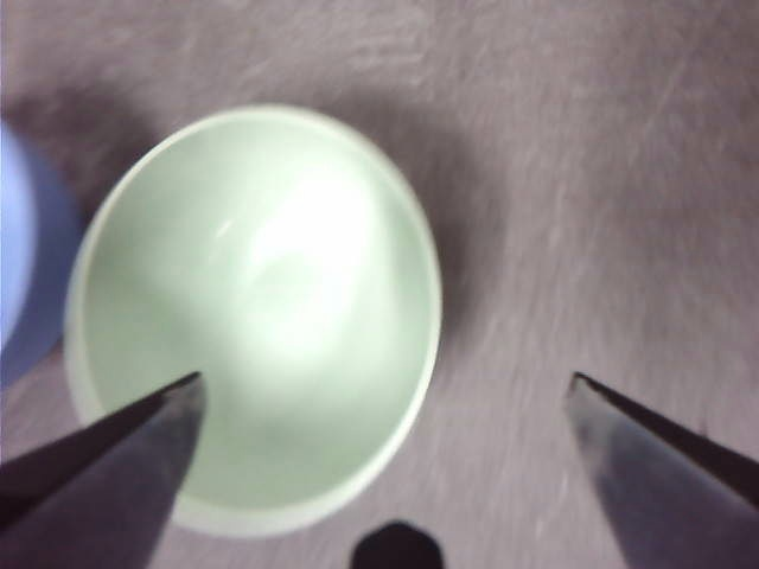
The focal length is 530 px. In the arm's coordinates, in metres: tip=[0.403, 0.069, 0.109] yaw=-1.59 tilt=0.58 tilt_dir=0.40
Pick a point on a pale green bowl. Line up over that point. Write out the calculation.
Pale green bowl: at (259, 257)
Spot straight below the gripper: (451, 392)
Offset right in the picture ≈ -0.077 m
Offset up in the picture ≈ 0.054 m
Picture right, in the arm's axes = (cos(yaw), sin(yaw)) = (cos(-1.59), sin(-1.59)) = (-0.019, -1.000)
Picture up, in the arm's axes = (-sin(yaw), cos(yaw)) = (1.000, -0.019)
Move = offset right × picture right + offset up × picture up = -0.077 × (-0.019, -1.000) + 0.054 × (1.000, -0.019) = (0.055, 0.076) m
Goal = tip + move = (0.403, 0.069) + (0.055, 0.076) = (0.458, 0.145) m
Length of the move = √(0.055² + 0.076²) = 0.094 m
Already lined up (within 0.02 m)? 0.094 ≥ 0.02, so no
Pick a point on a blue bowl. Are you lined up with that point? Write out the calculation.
Blue bowl: at (40, 228)
Spot straight below the gripper: (451, 392)
Offset right in the picture ≈ -0.156 m
Offset up in the picture ≈ 0.063 m
Picture right, in the arm's axes = (cos(yaw), sin(yaw)) = (cos(-1.59), sin(-1.59)) = (-0.019, -1.000)
Picture up, in the arm's axes = (-sin(yaw), cos(yaw)) = (1.000, -0.019)
Move = offset right × picture right + offset up × picture up = -0.156 × (-0.019, -1.000) + 0.063 × (1.000, -0.019) = (0.066, 0.155) m
Goal = tip + move = (0.403, 0.069) + (0.066, 0.155) = (0.469, 0.224) m
Length of the move = √(0.066² + 0.155²) = 0.168 m
Lined up (within 0.02 m)? 0.168 ≥ 0.02, so no
